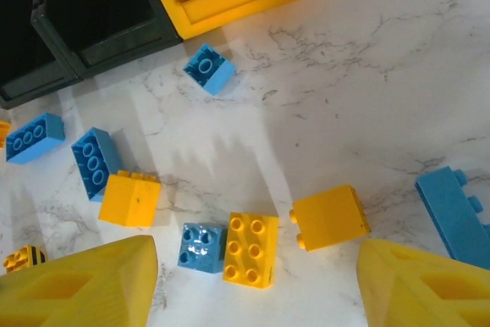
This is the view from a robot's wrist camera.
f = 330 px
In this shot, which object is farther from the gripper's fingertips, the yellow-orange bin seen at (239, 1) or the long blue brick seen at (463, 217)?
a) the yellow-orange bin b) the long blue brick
a) the yellow-orange bin
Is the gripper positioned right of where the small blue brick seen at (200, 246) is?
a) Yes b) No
a) Yes
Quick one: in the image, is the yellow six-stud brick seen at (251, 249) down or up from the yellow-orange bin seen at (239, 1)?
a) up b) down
b) down
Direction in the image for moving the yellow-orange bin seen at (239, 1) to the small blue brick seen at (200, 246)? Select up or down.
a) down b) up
a) down
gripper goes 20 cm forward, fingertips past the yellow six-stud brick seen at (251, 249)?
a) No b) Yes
b) Yes
